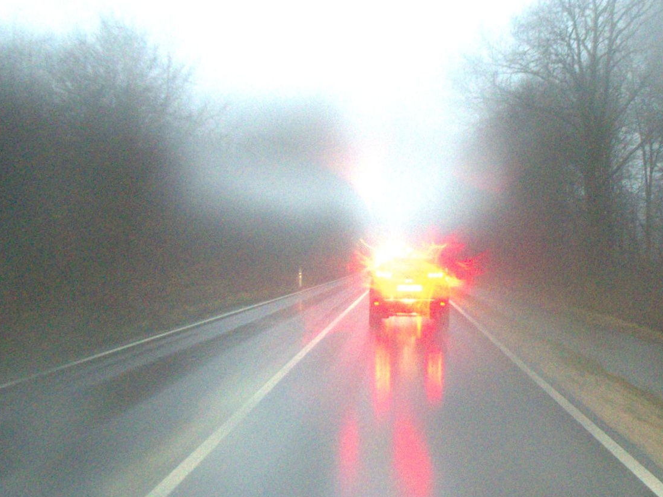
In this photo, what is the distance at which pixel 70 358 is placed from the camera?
16.0m

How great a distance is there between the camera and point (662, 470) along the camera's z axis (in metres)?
7.07

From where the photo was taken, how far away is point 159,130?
1656 inches

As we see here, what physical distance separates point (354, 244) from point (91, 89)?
21.0 m

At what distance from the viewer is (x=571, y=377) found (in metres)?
12.5

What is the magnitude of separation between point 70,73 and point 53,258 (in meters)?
8.49

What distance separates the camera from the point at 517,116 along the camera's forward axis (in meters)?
40.9

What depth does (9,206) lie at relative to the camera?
28.5m

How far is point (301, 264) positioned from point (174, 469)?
157ft

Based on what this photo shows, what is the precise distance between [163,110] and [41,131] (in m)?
13.7

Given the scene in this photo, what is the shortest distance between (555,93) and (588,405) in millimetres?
32070

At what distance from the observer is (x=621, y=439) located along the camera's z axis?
7.99 meters

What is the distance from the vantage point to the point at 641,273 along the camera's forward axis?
34291mm

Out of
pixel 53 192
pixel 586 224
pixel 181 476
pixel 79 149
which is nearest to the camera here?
pixel 181 476

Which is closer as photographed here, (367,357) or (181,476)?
(181,476)

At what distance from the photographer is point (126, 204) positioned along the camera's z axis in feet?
139

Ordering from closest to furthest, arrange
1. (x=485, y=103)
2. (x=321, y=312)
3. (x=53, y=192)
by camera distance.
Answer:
(x=321, y=312) → (x=53, y=192) → (x=485, y=103)

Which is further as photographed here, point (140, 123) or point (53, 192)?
point (140, 123)

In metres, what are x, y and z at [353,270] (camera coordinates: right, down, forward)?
(0.46, 0.44, 20.12)

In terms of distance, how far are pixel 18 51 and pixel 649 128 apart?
21.9 meters

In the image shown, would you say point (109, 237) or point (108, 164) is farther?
point (109, 237)

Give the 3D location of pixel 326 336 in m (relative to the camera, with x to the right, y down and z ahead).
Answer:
(-0.09, 1.63, 18.89)

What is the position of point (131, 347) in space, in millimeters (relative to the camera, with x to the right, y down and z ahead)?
(-3507, 1666, 17608)
